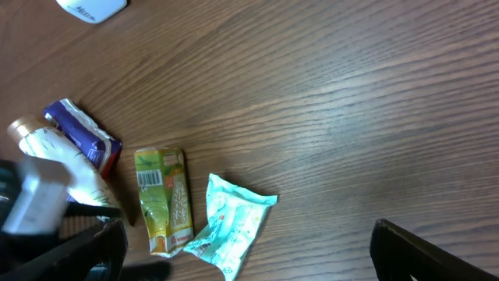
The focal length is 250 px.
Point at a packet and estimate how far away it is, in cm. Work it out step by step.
Pixel: (236, 206)
Endpoints: (216, 265), (243, 188)
Size in the image = √((243 - 216)² + (265 - 188)²) = 82 px
True size ≈ 10.0 cm
Distance = focal length · true size / size in the image = 250 · 10.0 / 82 = 30.5 cm
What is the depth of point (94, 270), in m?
0.080
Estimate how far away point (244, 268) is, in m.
0.326
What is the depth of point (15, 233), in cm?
17.4
